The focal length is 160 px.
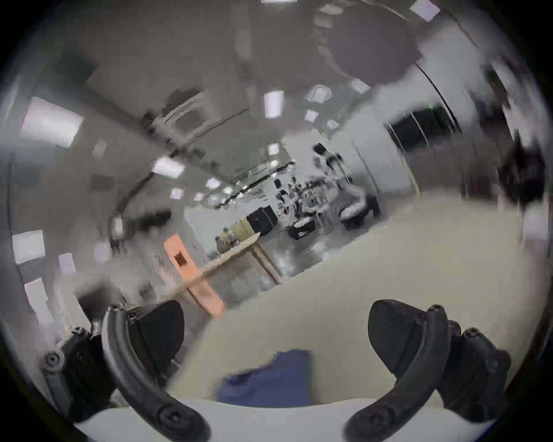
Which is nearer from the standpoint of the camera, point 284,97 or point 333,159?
point 333,159

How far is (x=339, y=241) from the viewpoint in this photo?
7.707 ft

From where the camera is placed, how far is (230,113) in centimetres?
512.8

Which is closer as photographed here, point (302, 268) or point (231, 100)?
point (302, 268)

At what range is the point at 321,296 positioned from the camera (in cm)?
69.3

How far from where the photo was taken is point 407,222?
750mm

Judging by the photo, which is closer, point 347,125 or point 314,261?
point 314,261

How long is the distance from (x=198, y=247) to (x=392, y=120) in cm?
811.6

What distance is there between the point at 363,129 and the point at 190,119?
3245 millimetres

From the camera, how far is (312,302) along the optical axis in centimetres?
68.9

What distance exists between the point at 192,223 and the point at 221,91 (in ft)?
17.65

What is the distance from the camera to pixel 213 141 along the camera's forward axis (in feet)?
20.59

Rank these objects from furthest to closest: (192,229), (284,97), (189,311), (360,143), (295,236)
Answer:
(192,229), (284,97), (295,236), (360,143), (189,311)

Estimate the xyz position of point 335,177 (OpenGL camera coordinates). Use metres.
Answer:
(0.865, 0.649, -2.264)

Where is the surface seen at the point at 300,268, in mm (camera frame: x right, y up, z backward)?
(353, -691, -2324)

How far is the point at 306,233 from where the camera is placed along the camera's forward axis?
3794 millimetres

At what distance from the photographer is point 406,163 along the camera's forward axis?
3.157 feet

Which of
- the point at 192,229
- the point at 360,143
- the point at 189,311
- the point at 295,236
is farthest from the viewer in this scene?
the point at 192,229

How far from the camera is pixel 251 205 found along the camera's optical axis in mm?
8846

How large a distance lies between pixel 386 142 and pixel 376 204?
1.10 metres

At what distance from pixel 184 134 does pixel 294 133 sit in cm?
409.8

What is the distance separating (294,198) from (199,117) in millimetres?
2718

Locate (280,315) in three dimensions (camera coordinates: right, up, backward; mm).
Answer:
(17, -471, -737)
